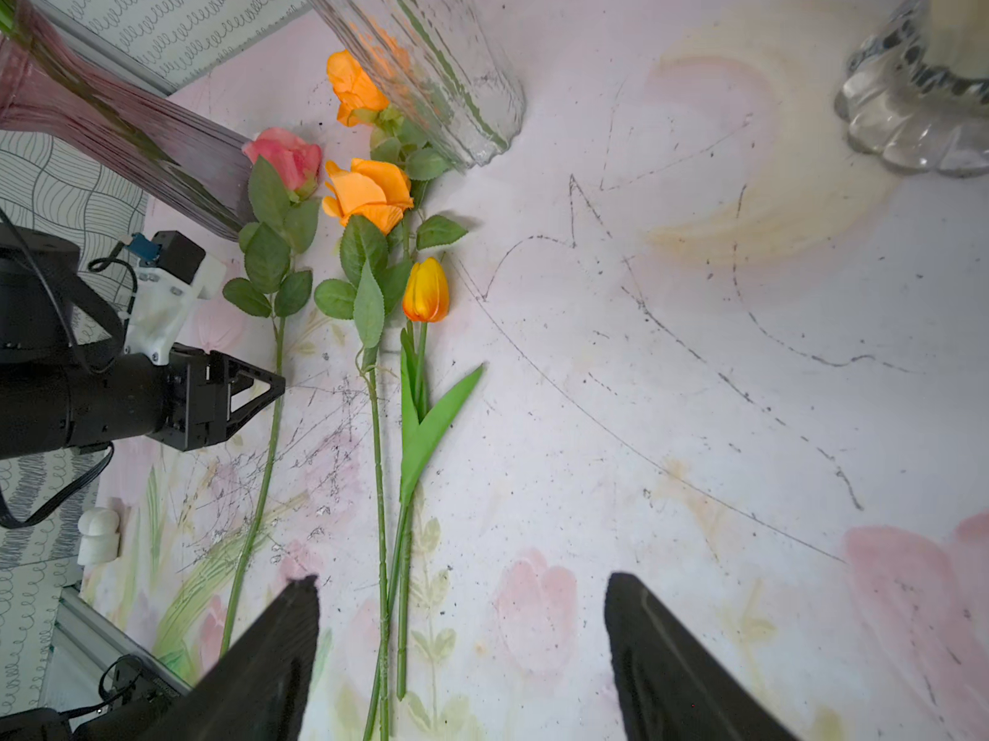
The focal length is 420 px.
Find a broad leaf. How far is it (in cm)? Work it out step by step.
Pixel: (292, 297)
Endpoints: (284, 316), (304, 270)
Size in pixels = √((304 − 284)² + (316 − 270)²) = 50 px
Physical size ≈ 4.7 cm
Depth = focal length × physical size / size in pixels = 420 × 4.7 / 50 = 39.5 cm
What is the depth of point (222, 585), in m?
0.420
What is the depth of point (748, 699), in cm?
6.4
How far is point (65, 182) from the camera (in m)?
0.594
